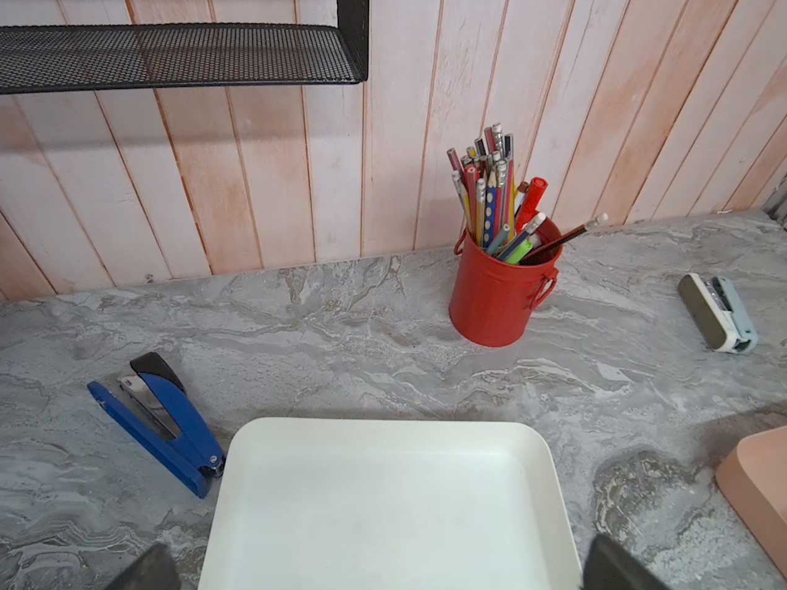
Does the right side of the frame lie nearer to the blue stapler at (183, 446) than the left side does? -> no
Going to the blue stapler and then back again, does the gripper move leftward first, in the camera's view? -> yes
